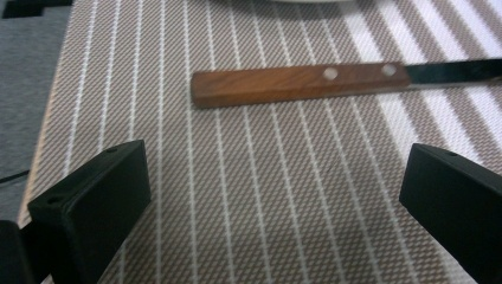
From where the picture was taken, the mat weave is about 10 cm away.
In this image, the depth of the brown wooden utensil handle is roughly 11 cm.
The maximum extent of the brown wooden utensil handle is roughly 10 cm.
